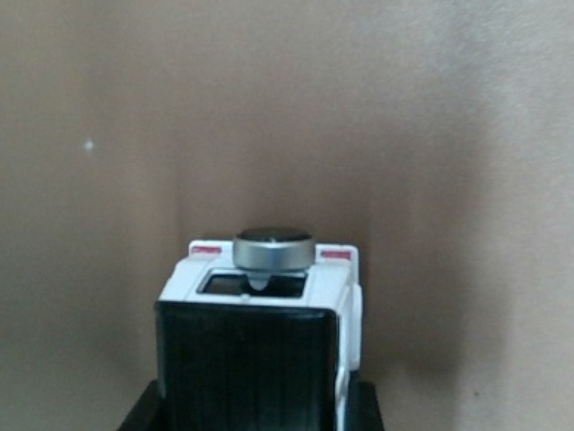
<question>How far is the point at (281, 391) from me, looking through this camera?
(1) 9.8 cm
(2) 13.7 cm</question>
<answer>2</answer>
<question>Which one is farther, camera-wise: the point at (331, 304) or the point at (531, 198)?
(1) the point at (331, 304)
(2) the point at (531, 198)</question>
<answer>2</answer>
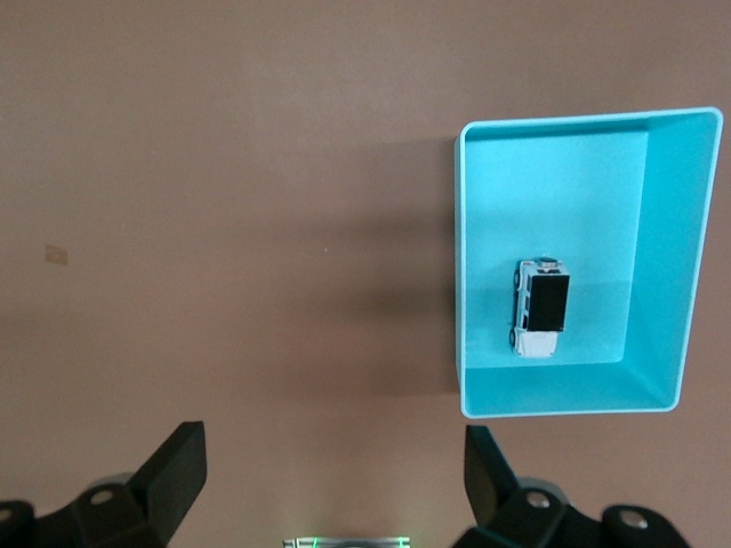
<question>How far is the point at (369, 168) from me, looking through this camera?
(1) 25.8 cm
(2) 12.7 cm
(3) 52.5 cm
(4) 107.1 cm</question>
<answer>3</answer>
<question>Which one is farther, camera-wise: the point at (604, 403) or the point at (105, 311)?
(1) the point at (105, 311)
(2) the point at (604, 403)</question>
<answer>1</answer>
